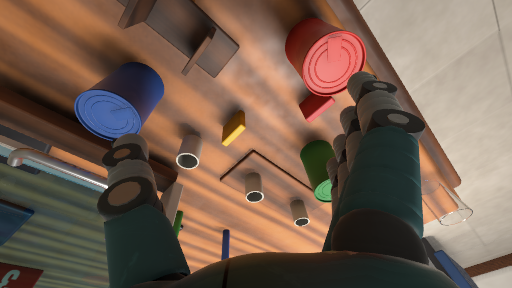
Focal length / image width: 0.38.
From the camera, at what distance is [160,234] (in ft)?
0.258

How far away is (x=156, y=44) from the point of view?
280 mm

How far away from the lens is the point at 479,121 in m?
1.389

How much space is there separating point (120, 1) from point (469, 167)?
2.430m

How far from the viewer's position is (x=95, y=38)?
270 mm

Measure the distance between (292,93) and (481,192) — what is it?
8.721 feet

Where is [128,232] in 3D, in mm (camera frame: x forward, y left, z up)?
(77, 48, -33)

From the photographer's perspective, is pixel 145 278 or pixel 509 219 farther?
pixel 509 219

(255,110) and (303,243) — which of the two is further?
(303,243)

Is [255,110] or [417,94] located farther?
[417,94]

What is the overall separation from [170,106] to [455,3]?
1.361 metres

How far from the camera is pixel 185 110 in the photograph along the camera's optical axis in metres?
0.344

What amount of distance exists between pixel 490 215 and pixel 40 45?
354.5cm

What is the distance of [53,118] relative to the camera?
0.303m

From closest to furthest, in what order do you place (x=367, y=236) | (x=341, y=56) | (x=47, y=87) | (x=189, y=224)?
(x=367, y=236) < (x=341, y=56) < (x=47, y=87) < (x=189, y=224)

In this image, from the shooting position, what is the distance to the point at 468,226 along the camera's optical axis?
2.328m

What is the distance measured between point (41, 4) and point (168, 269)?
0.356 metres

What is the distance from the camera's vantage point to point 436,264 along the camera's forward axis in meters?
2.201

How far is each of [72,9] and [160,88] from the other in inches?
5.05

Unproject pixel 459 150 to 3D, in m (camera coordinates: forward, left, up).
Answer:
(1.549, -1.547, -0.049)

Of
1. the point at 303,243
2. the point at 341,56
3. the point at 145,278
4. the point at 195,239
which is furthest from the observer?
the point at 303,243

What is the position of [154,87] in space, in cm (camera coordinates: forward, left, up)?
(28.4, 14.1, 7.9)

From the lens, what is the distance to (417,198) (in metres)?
0.050
